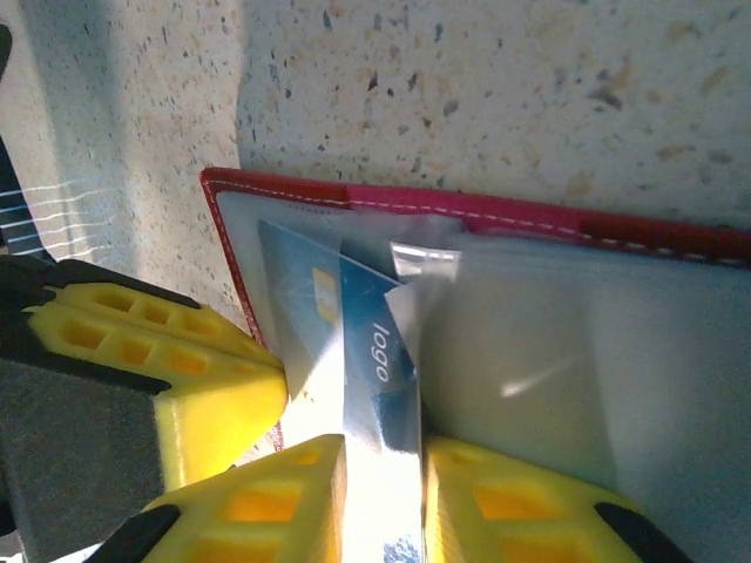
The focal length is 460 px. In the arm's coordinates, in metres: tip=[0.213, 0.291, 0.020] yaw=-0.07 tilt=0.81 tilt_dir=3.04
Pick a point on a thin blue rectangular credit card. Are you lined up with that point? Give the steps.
Thin blue rectangular credit card: at (378, 353)
Going straight down, the gripper lands at: (398, 446)
Offset right in the picture: about -0.005 m
Offset up in the picture: about 0.021 m
Picture right, in the arm's axes = (cos(yaw), sin(yaw)) = (cos(-0.07), sin(-0.07)) = (0.998, -0.070)
Picture up, in the arm's axes = (-sin(yaw), cos(yaw)) = (0.070, 0.998)
Move = offset right * picture right + offset up * picture up = -0.005 * (0.998, -0.070) + 0.021 * (0.070, 0.998) = (-0.004, 0.021) m
Target = tip + move = (0.213, 0.291) + (-0.004, 0.021) = (0.209, 0.312) m
Distance to move = sqrt((-0.004)^2 + 0.021^2) = 0.021 m
Lined up (within 0.02 m)? 0.021 >= 0.02, so no
